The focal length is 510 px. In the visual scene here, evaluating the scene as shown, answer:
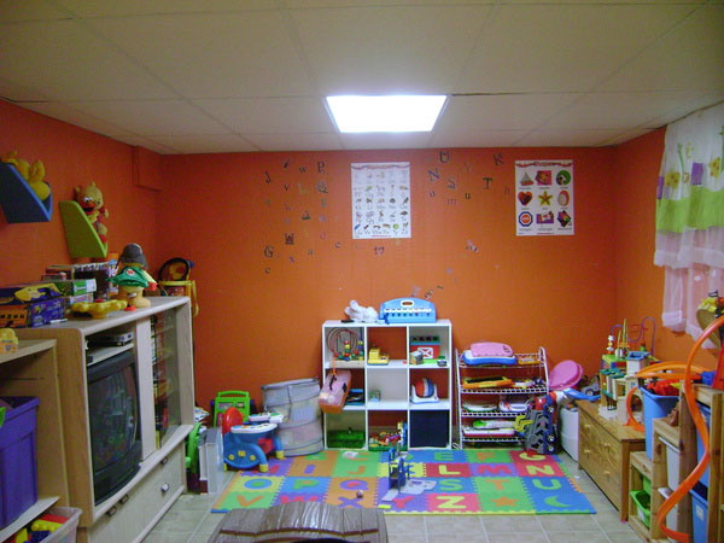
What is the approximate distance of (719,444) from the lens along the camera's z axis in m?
2.15

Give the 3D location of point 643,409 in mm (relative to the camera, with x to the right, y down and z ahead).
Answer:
(1583, 776, 2893)

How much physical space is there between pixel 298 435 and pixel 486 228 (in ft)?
7.28

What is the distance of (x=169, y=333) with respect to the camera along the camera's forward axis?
3.51m

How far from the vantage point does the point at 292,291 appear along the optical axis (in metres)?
4.26

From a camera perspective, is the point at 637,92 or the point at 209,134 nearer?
the point at 637,92

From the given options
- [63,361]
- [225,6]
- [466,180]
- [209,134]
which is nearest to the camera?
[225,6]

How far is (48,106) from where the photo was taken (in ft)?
8.80

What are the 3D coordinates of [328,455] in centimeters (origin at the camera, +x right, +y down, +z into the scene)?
(-26, 142, 396)

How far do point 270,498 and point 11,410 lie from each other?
5.78 feet

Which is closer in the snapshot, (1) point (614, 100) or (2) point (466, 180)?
(1) point (614, 100)

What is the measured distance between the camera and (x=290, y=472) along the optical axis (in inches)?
145

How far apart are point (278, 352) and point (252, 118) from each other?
2017 mm

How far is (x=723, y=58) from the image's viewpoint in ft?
6.98

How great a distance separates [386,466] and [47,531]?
7.34 ft

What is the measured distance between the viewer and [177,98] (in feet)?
8.54

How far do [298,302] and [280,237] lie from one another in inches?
22.0

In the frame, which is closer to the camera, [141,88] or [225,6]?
[225,6]

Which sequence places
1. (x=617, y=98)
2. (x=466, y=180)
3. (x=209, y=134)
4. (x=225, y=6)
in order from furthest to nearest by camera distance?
(x=466, y=180), (x=209, y=134), (x=617, y=98), (x=225, y=6)

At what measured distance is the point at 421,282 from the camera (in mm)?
4230

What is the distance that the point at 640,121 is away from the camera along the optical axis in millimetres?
3232

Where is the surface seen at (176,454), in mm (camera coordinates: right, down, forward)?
(-1220, 1204, 3391)

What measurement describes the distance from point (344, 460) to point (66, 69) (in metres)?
3.05
